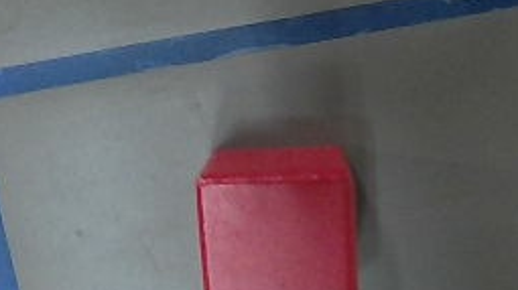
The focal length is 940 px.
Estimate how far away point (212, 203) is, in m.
0.29
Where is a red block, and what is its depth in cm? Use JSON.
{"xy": [279, 205], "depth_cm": 29.3}
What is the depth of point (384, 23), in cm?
33.0
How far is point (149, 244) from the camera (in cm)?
34.8
